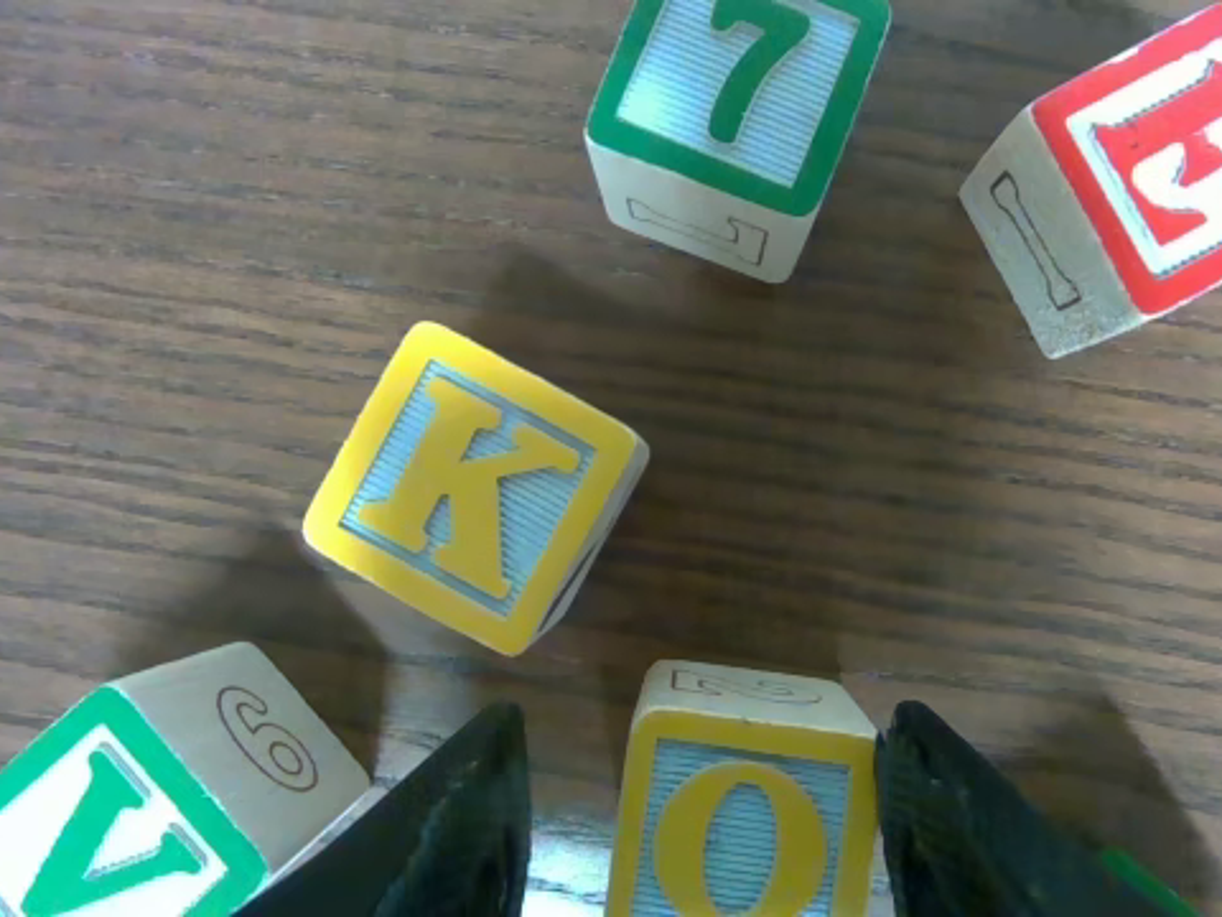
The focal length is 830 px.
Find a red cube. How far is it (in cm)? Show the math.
Position in the image: (1162, 177)
Edges: (1082, 73), (1202, 292)
Span in the image = sqrt((1202 - 1082)**2 + (292 - 73)**2) = 250 px
Physical span ~ 3.0 cm
Depth = focal length * physical span / span in the image = 830 * 3.0 / 250 = 10.0 cm
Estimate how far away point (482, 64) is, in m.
0.131
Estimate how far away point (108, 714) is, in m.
0.095
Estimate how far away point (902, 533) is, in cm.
12.6
